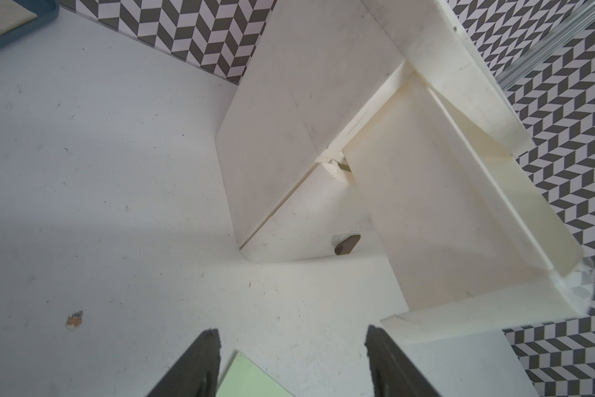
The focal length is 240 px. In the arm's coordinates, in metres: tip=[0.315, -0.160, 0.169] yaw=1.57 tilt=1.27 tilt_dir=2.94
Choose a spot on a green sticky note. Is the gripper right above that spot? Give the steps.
Green sticky note: at (247, 381)
Spot straight below the gripper: (173, 378)
Gap right in the image ≈ 0.065 m
Gap up in the image ≈ 0.003 m
Image right, in the arm's axes = (cos(yaw), sin(yaw)) = (cos(1.57), sin(1.57)) = (0.001, 1.000)
Image up, in the arm's axes = (-sin(yaw), cos(yaw)) = (-1.000, 0.001)
Move = gap right * image right + gap up * image up = 0.065 * (0.001, 1.000) + 0.003 * (-1.000, 0.001) = (-0.003, 0.065) m
New position = tip + move = (0.315, -0.160) + (-0.003, 0.065) = (0.312, -0.095) m
Length of the move = sqrt((-0.003)^2 + 0.065^2) = 0.065 m
Lined up (within 0.02 m)? 0.065 >= 0.02, so no
